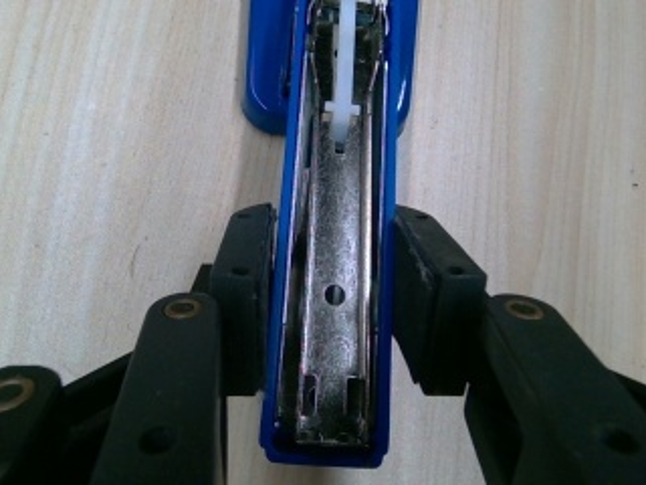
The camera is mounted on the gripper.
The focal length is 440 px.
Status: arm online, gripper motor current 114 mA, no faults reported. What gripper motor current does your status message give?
114 mA
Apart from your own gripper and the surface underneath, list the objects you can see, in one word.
Stapler
Tell me whether the point at (x=461, y=376) is closer to the camera than the point at (x=31, y=172). (yes/no)
yes
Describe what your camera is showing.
An open blue stapler with a metal channel sits between my black gripper fingers, above a pale wood-grain surface.
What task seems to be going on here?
I seem to be gripping or lining up to grip an open stapler.
In this picture, how far from the camera is the opened blue-and-chrome metal stapler at (x=334, y=334)? (Unit: m)
0.087 metres
Please compute the straight-line distance between the opened blue-and-chrome metal stapler at (x=334, y=334) and the point at (x=459, y=184). (Unit: m)
0.074 metres
What depth would a depth sensor at the camera report for the point at (x=210, y=41)? (Unit: m)
0.134 metres
